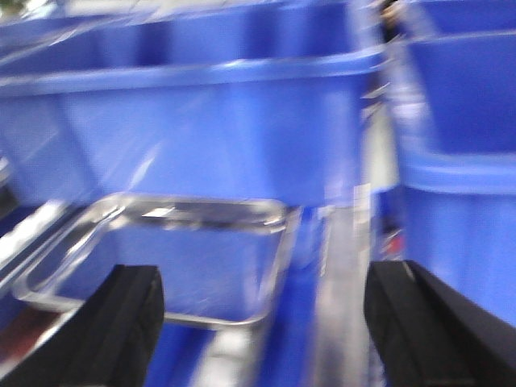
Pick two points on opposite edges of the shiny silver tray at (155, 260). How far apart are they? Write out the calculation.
Actual size ≈ 28.1 cm
Edge pixels: (34, 255), (286, 266)
Apparent size = √((286 - 34)² + (266 - 255)²) = 252 px
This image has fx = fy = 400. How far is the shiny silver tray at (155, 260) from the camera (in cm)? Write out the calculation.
Distance from the camera = focal length × actual size / apparent size = 400 × 28.1 / 252 = 44.6 cm
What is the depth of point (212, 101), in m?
0.391
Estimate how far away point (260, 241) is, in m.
0.433
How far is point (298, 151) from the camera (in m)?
0.407
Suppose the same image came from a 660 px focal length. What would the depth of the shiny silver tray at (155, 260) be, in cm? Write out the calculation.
Distance from the camera = focal length × actual size / apparent size = 660 × 28.1 / 252 = 73.6 cm
